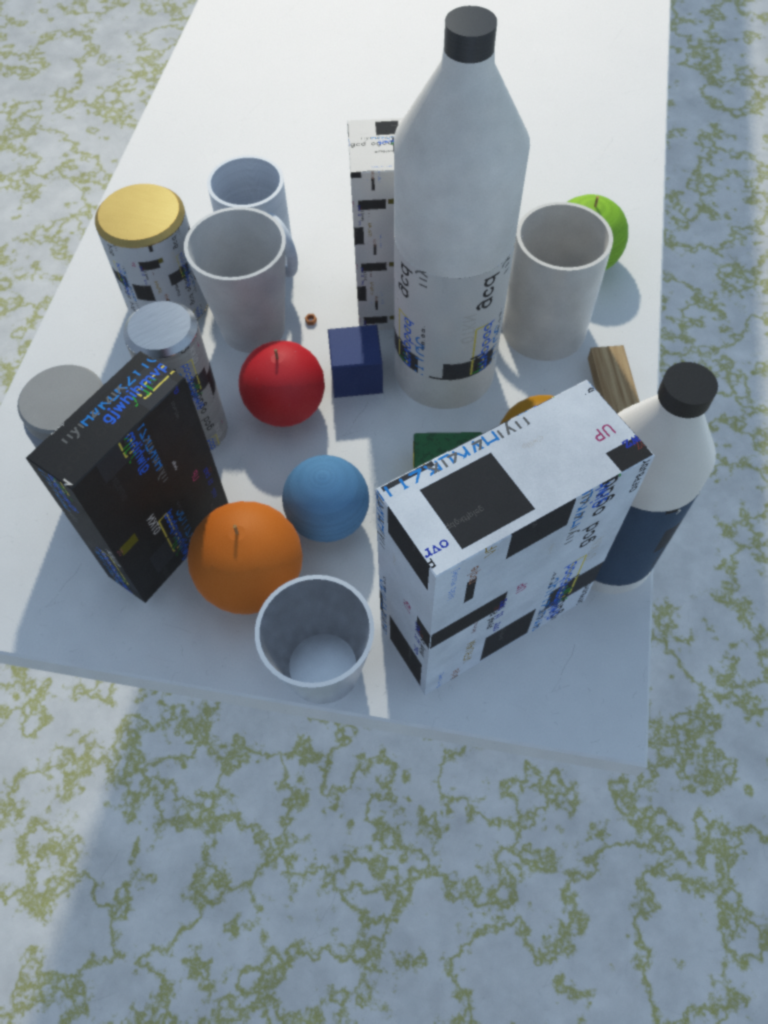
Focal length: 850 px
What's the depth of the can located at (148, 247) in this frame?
27.1 inches

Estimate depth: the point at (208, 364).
25.5 inches

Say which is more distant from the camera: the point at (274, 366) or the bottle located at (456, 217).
the point at (274, 366)

